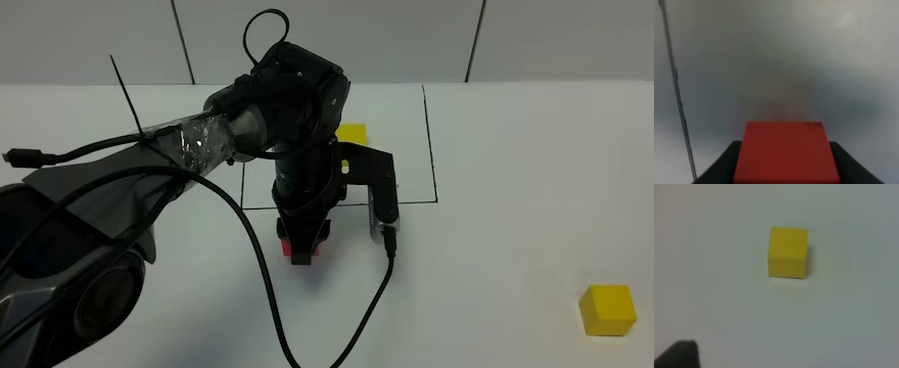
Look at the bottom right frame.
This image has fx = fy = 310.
Tell me the distance from the viewpoint to the surface at (675, 242). Measure in mm. Format: JSON
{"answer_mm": 380}
Compute the norm of the vector from the yellow block located at (787, 253) to the surface at (674, 206). Measure in mm. Format: JSON
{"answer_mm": 180}
Along the viewing direction, how far away is the yellow block located at (787, 253) in mm? Format: JSON
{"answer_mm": 322}
Less than 200mm between the lens and the surface at (756, 244)? Format: JSON
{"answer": false}
Depth-wise, the surface at (817, 367) or the surface at (668, 196): which comes first? Format: JSON
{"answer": "surface at (817, 367)"}
